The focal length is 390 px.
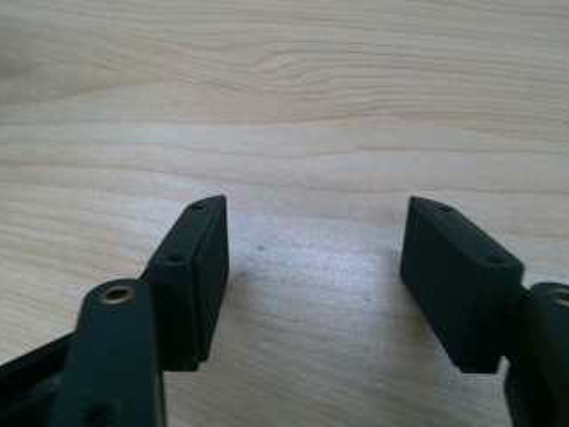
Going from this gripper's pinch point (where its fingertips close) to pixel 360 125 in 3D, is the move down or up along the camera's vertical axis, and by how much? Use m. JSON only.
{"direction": "up", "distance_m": 0.038}

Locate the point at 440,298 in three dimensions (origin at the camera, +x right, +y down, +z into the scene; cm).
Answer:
(3.2, 1.7, 8.0)

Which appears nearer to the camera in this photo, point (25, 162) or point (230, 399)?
point (230, 399)

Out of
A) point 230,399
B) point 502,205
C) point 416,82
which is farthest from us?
point 416,82

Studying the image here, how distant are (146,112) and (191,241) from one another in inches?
3.51

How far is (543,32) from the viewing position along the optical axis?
0.157 meters

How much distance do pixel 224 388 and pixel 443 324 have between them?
0.057 m

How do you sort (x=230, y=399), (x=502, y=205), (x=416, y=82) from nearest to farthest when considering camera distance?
(x=230, y=399) → (x=502, y=205) → (x=416, y=82)

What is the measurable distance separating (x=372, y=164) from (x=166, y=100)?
8.2cm

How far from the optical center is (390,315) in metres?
0.106

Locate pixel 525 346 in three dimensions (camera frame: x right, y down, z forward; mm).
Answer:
(41, 22, 65)

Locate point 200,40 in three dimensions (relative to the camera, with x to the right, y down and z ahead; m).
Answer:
(-0.036, -0.075, 0.166)

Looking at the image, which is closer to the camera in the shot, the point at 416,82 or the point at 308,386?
the point at 308,386

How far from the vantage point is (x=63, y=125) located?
0.479 feet

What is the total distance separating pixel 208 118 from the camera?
0.143m

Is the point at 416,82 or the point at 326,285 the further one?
the point at 416,82

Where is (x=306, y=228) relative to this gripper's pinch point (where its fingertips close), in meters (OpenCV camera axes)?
(-0.002, -0.002, 0.007)

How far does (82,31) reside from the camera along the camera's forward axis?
0.174 m

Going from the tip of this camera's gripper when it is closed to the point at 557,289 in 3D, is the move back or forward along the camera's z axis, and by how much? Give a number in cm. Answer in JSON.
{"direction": "back", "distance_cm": 4.5}

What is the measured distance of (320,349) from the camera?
0.337 feet

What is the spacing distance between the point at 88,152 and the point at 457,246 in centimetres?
12.6

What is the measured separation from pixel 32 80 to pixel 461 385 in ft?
0.621

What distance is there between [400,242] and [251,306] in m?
0.048

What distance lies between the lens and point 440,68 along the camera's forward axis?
150mm

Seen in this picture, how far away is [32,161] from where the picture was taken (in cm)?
13.8

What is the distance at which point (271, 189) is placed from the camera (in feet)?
0.416

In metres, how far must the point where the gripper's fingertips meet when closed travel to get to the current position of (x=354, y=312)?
0.024
